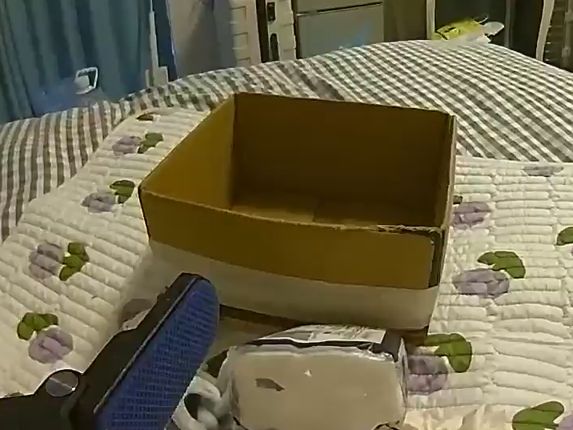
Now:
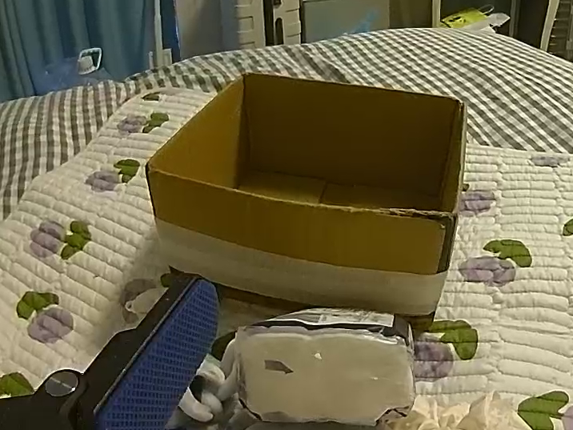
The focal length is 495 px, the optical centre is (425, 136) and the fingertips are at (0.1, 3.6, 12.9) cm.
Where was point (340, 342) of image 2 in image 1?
[330, 360]
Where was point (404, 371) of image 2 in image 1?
[393, 387]
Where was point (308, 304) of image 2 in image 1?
[302, 321]
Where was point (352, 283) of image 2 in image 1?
[345, 299]
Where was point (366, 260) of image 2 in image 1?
[358, 276]
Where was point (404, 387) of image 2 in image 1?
[394, 404]
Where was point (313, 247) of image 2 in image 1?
[305, 265]
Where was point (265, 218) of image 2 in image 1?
[257, 237]
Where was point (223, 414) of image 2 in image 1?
out of view
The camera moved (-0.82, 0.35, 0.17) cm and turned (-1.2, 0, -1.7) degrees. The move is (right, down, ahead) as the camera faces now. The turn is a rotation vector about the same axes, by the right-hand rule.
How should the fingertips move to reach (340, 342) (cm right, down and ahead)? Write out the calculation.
Same point in image 1: (330, 360)
Lens distortion: too large to triangulate
Estimated depth ≈ 21.0 cm
Right of the camera ≈ -3.9 cm
Down from the camera ≈ 9.4 cm
Offset = (right, down, depth) - fingertips = (-3.9, 9.4, 21.0) - (0.1, 3.6, 12.9) = (-4.0, 5.8, 8.1) cm
Between the fingers? no
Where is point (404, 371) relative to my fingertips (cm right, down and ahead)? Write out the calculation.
Same point in image 1: (393, 387)
Lens distortion: too large to triangulate
Estimated depth ≈ 21.0 cm
Right of the camera ≈ -1.0 cm
Down from the camera ≈ 10.8 cm
Offset = (right, down, depth) - fingertips = (-1.0, 10.8, 21.0) - (0.1, 3.6, 12.9) = (-1.1, 7.2, 8.1) cm
Between the fingers? no
